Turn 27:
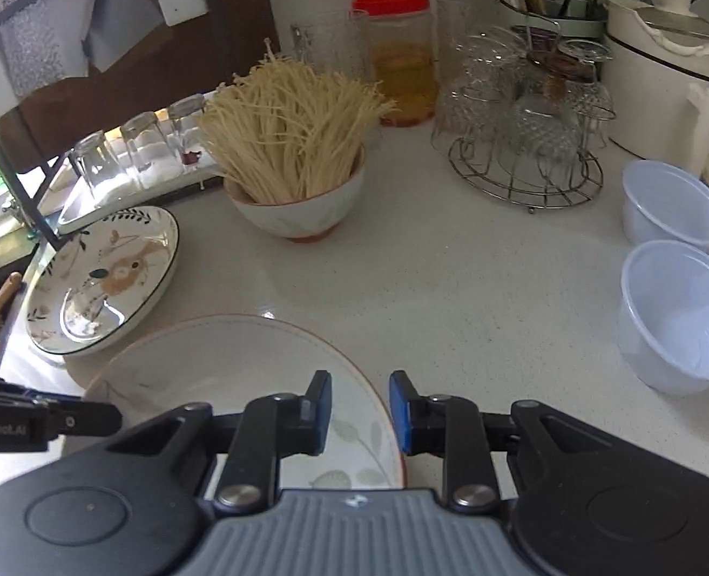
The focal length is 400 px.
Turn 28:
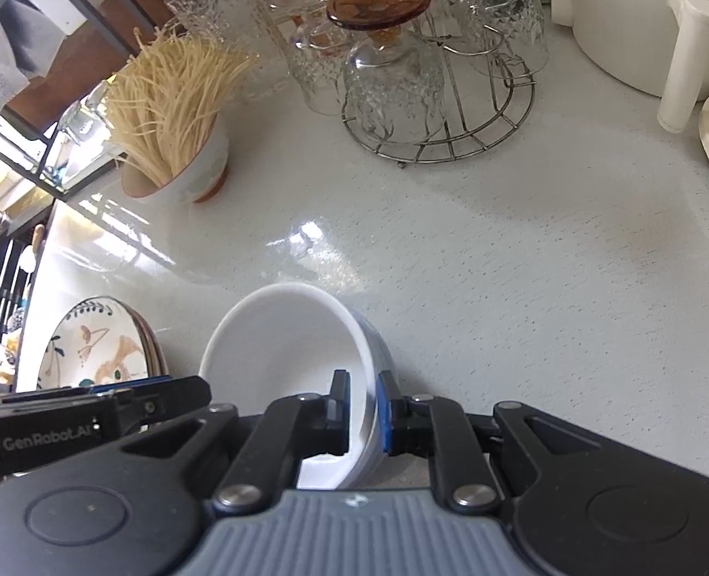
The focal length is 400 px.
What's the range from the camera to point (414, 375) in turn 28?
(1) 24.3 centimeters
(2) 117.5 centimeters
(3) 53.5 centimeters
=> 1
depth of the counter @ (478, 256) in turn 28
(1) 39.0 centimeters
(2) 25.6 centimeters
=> 2
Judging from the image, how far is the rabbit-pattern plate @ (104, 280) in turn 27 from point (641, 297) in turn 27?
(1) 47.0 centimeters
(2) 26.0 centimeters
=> 1
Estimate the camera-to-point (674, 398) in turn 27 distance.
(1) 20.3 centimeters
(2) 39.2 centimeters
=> 1
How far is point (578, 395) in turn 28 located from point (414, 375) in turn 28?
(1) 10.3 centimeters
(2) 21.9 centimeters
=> 1
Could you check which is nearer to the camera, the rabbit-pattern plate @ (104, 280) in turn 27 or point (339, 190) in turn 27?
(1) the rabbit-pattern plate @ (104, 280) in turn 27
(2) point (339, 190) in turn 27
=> 2
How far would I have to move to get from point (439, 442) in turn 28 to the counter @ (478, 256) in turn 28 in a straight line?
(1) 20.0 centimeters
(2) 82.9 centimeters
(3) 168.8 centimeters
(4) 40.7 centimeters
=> 1
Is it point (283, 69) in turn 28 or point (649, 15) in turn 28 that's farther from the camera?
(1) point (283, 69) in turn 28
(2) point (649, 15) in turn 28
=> 1
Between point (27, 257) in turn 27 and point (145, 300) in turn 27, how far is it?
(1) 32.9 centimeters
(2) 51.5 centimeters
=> 1
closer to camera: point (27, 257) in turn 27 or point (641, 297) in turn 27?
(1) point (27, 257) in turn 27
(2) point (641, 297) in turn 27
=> 2
